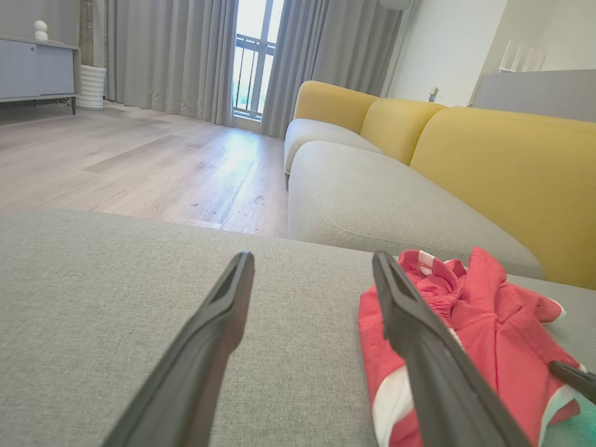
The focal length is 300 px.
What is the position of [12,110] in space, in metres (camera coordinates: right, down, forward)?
(-2.022, -0.801, 2.170)

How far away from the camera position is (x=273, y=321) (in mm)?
252

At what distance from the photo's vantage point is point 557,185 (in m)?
0.733

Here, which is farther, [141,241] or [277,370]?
[141,241]

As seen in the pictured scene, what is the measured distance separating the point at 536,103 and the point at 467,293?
1.399 metres

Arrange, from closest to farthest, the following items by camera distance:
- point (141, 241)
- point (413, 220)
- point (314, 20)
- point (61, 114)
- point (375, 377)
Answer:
point (375, 377)
point (141, 241)
point (413, 220)
point (61, 114)
point (314, 20)

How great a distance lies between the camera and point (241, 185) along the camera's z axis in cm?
174.8

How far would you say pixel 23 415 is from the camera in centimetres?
15.4

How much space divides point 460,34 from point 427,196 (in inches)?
67.80

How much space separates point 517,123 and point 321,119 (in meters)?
1.939

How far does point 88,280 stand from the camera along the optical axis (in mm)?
261

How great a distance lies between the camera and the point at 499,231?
0.764m

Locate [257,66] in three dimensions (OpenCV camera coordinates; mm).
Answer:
(-454, -1762, 3488)

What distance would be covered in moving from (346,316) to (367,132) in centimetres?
242.0

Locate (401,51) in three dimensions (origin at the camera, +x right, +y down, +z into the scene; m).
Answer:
(1.031, -1.709, 3.004)

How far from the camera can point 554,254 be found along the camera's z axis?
694mm

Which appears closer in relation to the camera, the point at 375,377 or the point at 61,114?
the point at 375,377

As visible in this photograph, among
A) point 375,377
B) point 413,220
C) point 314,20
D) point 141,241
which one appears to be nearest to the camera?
point 375,377

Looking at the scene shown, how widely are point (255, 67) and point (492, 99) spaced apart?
8.828 ft

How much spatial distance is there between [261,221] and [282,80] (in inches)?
100.74

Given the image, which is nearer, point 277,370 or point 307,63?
point 277,370

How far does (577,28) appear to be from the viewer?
4.479 feet

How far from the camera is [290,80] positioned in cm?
338.9
